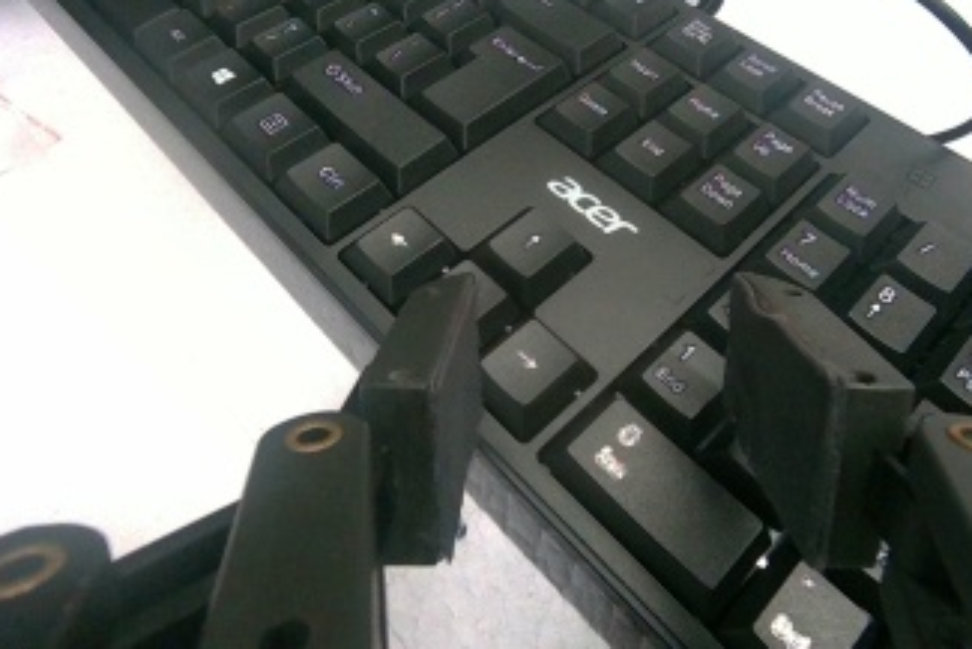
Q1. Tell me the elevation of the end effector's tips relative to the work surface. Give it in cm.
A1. 2.9cm

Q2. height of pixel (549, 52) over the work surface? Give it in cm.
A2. 2.0cm

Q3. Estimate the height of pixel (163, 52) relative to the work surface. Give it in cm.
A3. 1.9cm

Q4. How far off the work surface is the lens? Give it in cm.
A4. 12.5cm

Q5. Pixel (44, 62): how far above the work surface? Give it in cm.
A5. 0.0cm

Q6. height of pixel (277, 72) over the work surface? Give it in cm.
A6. 1.9cm

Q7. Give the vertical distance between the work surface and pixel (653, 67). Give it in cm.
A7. 2.3cm

